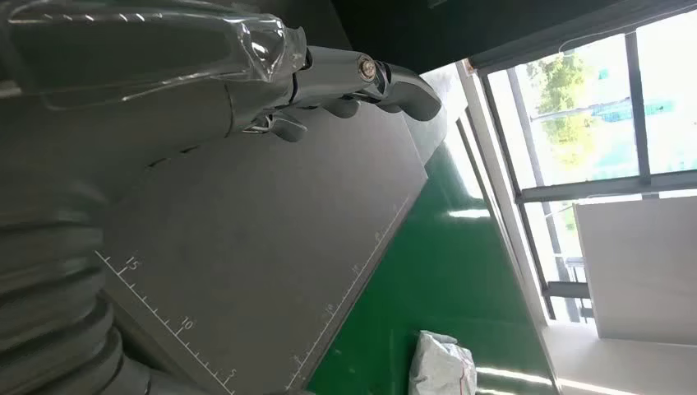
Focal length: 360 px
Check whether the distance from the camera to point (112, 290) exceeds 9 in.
no

